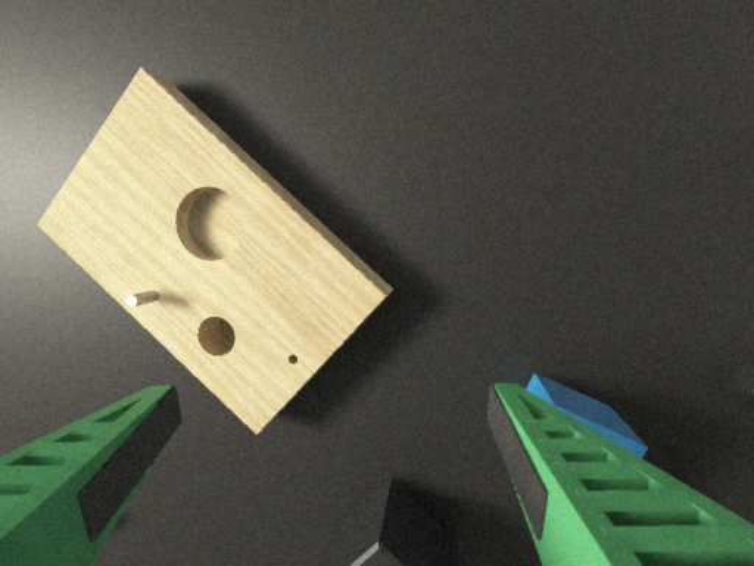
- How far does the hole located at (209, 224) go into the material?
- 0.8 centimetres
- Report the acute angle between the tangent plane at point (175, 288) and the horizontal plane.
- 0 deg
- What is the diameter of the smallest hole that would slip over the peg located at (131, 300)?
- 0.5 centimetres
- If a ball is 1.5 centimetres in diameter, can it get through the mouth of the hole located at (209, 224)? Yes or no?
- yes
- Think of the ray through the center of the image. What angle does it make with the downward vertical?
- 12 deg
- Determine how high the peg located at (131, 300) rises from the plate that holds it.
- 1.2 centimetres
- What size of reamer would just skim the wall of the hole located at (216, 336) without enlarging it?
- 1.7 centimetres
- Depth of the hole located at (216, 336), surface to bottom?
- 1.7 centimetres
